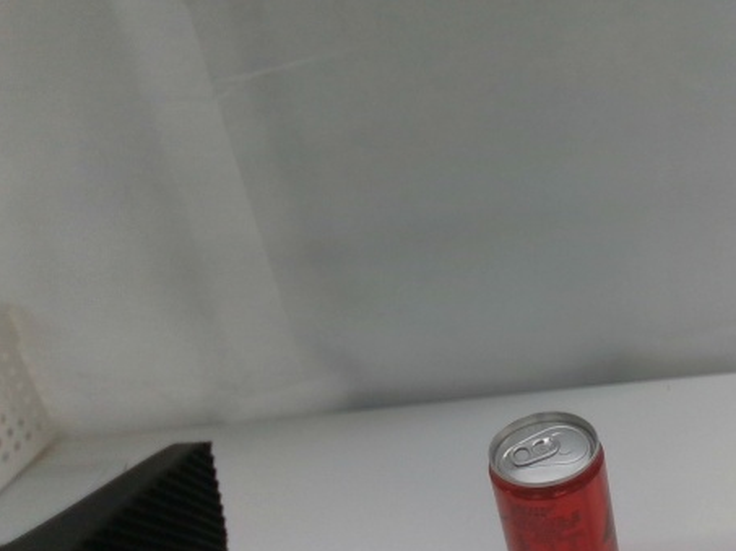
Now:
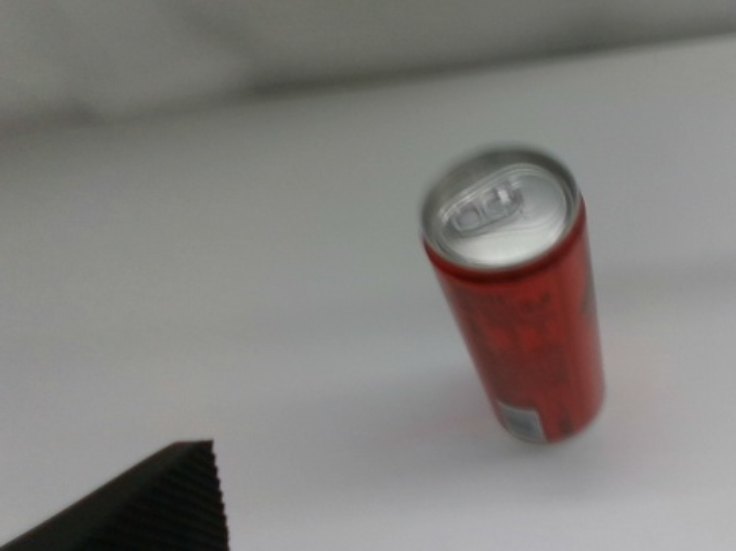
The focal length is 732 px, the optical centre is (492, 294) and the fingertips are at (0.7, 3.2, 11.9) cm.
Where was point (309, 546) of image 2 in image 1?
out of view
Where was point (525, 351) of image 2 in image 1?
out of view
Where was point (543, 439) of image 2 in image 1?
out of view
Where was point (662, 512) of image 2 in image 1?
out of view
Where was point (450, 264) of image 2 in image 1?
[506, 481]
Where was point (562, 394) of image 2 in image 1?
out of view
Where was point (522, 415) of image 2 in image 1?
out of view
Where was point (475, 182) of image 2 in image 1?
[527, 433]
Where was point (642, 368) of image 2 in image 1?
out of view
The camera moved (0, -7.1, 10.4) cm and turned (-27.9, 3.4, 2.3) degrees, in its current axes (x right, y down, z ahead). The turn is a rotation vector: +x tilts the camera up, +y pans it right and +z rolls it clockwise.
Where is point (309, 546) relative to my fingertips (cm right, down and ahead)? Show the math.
In image 1: out of view, so can't triangulate
Depth ≈ 35.0 cm
Right of the camera = (x − centre x) × depth ÷ focal length = (309 − 492) × 35.0 ÷ 732 = -8.8 cm
Down from the camera = (y − centre y) × depth ÷ focal length = (546 − 294) × 35.0 ÷ 732 = 12.0 cm
From the fingertips = (right, down, depth) − fingertips = (-8.8, 12.0, 35.0) − (0.7, 3.2, 11.9) = (-9.5, 8.8, 23.1) cm
Between the fingers? no
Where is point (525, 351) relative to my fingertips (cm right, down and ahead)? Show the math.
In image 1: out of view, so can't triangulate
Depth ≈ 26.2 cm
Right of the camera = (x − centre x) × depth ÷ focal length = (525 − 492) × 26.2 ÷ 732 = 1.2 cm
Down from the camera = (y − centre y) × depth ÷ focal length = (351 − 294) × 26.2 ÷ 732 = 2.0 cm
From the fingertips = (right, down, depth) − fingertips = (1.2, 2.0, 26.2) − (0.7, 3.2, 11.9) = (0.5, -1.2, 14.3) cm
Between the fingers? no
